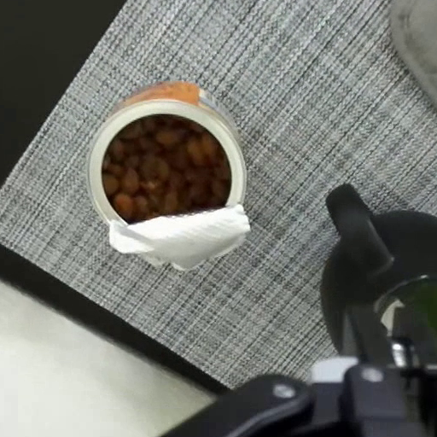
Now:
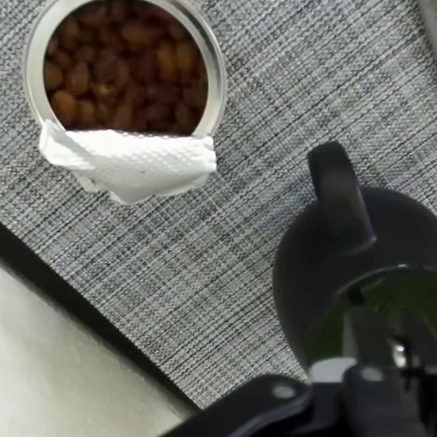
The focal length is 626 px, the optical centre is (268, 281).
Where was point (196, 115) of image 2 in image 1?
[227, 187]
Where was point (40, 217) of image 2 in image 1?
[124, 291]
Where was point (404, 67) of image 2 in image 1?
[399, 104]
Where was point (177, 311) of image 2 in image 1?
[251, 348]
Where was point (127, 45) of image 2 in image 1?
[163, 146]
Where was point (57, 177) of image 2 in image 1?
[130, 258]
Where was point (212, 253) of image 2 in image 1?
[269, 293]
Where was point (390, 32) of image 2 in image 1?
[379, 79]
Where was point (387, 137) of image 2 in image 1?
[398, 165]
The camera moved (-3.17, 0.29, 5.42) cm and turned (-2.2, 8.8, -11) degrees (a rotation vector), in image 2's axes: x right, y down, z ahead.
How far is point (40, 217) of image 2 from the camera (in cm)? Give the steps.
In image 1: (124, 291)
Lens distortion: small
Without the rotation = (124, 291) rotated by (2.2, -8.8, 11) degrees = (22, 228)
Disparity in x = 22 - 40 = -18 px
Pixels from centre = 22 - 268 = -246 px
Depth = (focal length * move right - pixels from centre * move ahead) / disparity = (626 * (-3.17) - (-246) * 5.42) / (-18) = (-1984.42 - (-1333.32)) / (-18) = -651.1 / (-18) = 36.2 cm
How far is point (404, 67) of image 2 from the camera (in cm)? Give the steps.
In image 1: (399, 104)
Lens distortion: small
Without the rotation = (399, 104) rotated by (2.2, -8.8, 11) degrees = (335, 101)
Disparity in x = 335 - 404 = -69 px
Pixels from centre = 335 - 268 = 67 px
Depth = (focal length * move right - pixels from centre * move ahead) / disparity = (626 * (-3.17) - 67 * 5.42) / (-69) = (-1984.42 - 363.14) / (-69) = -2347.56 / (-69) = 34.0 cm
